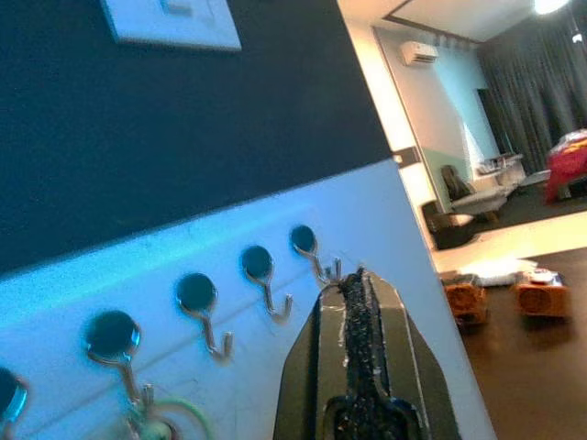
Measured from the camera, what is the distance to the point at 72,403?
0.468 ft

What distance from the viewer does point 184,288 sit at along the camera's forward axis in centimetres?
18.9

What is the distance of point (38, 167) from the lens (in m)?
0.166

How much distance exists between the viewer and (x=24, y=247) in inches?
6.03

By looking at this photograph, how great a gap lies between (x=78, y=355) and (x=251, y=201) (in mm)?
128

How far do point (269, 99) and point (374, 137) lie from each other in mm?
134

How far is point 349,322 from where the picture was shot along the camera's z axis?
0.277ft

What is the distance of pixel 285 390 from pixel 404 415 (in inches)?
0.87

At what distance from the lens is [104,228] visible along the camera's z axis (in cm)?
17.6

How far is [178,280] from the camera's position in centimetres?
18.9

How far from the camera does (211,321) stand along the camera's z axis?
0.191 m

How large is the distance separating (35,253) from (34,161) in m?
0.042

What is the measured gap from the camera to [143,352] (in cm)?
16.4

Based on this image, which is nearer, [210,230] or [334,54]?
[210,230]

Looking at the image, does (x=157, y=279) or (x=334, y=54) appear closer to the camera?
(x=157, y=279)

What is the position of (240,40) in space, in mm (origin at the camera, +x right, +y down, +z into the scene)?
(-41, -131, 273)

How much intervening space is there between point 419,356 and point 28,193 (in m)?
0.170

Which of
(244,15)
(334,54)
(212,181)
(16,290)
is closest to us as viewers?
(16,290)

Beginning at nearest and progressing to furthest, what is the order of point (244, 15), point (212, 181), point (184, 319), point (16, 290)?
point (16, 290) < point (184, 319) < point (212, 181) < point (244, 15)

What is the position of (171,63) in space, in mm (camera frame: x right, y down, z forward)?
(-76, -95, 227)

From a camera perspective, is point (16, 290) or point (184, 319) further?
point (184, 319)

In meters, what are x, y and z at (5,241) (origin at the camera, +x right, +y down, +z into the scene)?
(-0.118, 0.009, 0.150)
